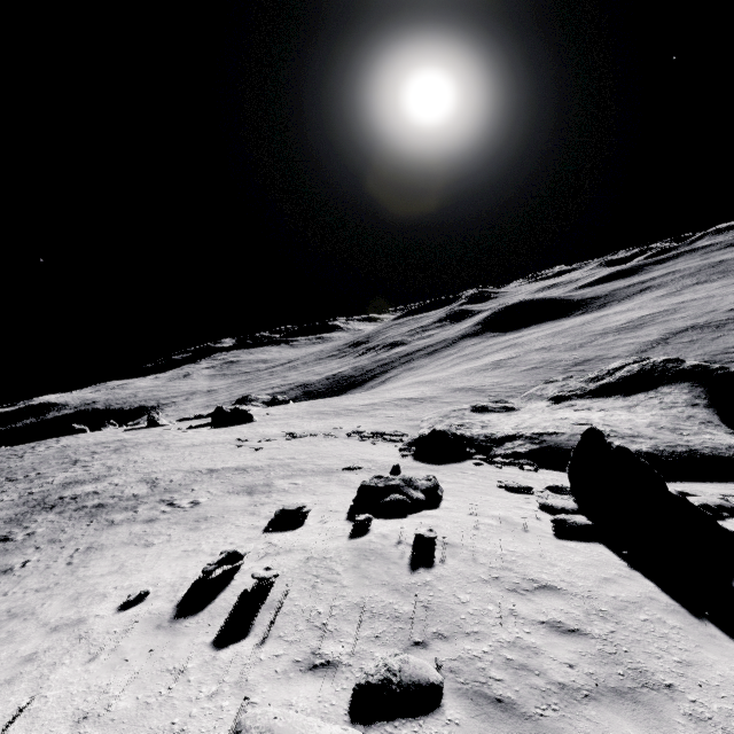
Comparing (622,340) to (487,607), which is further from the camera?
(622,340)

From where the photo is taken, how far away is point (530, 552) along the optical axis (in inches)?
325

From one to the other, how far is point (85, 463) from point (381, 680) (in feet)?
118

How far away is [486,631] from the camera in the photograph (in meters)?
5.73

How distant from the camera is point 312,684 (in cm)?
493

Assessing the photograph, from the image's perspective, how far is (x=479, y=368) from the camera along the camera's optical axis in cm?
7831

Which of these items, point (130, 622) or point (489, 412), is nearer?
point (130, 622)

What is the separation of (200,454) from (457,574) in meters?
25.8

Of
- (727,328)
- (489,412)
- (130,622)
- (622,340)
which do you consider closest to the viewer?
(130,622)

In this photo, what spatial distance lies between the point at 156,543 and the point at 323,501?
5853mm

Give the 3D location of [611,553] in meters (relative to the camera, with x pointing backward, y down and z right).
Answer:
(-8.37, 4.25, 5.58)

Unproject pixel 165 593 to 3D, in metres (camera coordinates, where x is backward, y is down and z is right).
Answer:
(-7.99, 4.93, -4.38)

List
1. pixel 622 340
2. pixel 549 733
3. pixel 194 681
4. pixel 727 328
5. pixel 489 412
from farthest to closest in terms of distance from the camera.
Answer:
pixel 622 340 > pixel 727 328 > pixel 489 412 > pixel 194 681 > pixel 549 733

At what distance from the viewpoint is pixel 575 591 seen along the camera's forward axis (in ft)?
22.3

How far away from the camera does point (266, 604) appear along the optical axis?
6973 millimetres

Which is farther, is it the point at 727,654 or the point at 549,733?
the point at 727,654

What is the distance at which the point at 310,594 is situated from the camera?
7109mm

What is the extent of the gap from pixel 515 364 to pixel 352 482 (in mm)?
63481

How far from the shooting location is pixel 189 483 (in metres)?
20.4

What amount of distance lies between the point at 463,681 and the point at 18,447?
69943 mm

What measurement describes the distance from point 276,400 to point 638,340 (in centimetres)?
6859

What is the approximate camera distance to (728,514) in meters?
12.0

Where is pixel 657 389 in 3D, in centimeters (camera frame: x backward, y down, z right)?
(-3097, 189, 2453)
